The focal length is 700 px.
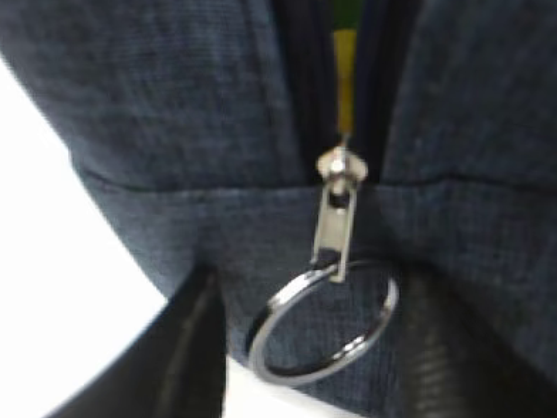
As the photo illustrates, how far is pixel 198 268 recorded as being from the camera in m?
0.120

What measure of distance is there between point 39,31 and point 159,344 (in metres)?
0.042

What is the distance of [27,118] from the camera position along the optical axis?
0.872 feet

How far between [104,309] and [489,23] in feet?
0.542

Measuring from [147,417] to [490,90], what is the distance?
0.170 feet

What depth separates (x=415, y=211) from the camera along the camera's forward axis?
99 millimetres

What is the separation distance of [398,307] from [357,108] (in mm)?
45

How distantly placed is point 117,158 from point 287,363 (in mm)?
59

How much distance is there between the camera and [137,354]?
0.092 meters

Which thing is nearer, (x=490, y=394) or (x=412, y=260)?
(x=490, y=394)

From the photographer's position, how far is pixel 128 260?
0.217 m

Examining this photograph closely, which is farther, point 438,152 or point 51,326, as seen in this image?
point 51,326

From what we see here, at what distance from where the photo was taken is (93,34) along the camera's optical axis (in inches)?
3.22

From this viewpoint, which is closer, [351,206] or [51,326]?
[351,206]

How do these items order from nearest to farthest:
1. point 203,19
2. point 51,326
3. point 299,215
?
point 203,19
point 299,215
point 51,326

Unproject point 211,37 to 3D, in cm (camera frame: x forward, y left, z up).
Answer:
(8.0, 0.8, 2.0)

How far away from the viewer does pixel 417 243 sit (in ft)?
0.349

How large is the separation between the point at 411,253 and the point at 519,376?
2.9cm

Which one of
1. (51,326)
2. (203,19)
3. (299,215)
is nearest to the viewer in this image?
(203,19)

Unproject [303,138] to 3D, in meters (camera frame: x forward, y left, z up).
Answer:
(0.092, -0.003, 0.009)

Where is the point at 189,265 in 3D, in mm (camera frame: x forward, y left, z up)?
(122, 15, -10)

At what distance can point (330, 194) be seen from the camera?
98mm

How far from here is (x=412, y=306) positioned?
0.106 metres
